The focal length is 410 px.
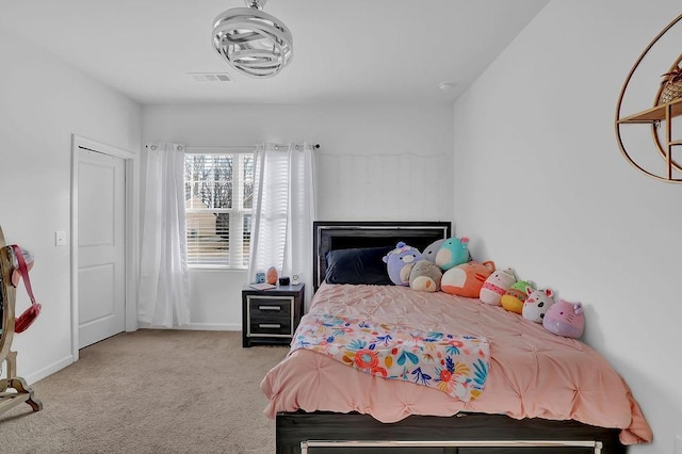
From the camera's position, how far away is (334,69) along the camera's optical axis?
11.6 feet

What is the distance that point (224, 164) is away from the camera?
4.66m

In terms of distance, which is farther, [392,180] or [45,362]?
[392,180]

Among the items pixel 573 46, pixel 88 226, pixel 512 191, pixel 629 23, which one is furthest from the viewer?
pixel 88 226

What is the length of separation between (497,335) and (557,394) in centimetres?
41

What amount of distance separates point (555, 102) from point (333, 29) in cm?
149

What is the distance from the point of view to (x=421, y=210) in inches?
177

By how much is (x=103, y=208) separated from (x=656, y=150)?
4469mm

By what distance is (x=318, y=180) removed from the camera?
4566 millimetres

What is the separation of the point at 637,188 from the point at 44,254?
3.91m

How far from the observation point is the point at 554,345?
191 centimetres

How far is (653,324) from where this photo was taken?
5.25 ft

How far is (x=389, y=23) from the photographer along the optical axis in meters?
2.72

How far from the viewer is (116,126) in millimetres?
4180

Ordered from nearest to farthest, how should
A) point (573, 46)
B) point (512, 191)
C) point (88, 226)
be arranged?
point (573, 46) → point (512, 191) → point (88, 226)

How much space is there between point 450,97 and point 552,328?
2870 millimetres

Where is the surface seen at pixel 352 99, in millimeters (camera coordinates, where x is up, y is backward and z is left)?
(1354, -4371, -119)

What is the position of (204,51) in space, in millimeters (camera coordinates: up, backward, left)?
(1365, -3201, 1066)

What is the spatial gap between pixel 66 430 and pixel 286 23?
2.85 m

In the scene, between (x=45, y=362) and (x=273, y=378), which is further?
(x=45, y=362)

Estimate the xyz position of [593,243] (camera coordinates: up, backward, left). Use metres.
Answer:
(-0.08, -1.99, -1.22)

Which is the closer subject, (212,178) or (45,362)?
(45,362)

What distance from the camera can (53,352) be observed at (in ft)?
11.0
